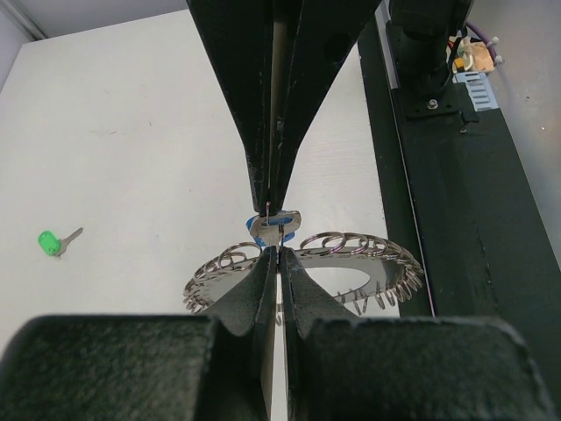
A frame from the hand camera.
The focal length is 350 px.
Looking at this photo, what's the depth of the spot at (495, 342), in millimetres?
33mm
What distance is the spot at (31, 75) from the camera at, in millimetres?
687mm
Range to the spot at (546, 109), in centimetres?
43.5cm
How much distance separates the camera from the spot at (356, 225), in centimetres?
42.2cm
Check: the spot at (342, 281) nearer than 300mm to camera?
No
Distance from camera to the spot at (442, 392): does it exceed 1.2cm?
Yes
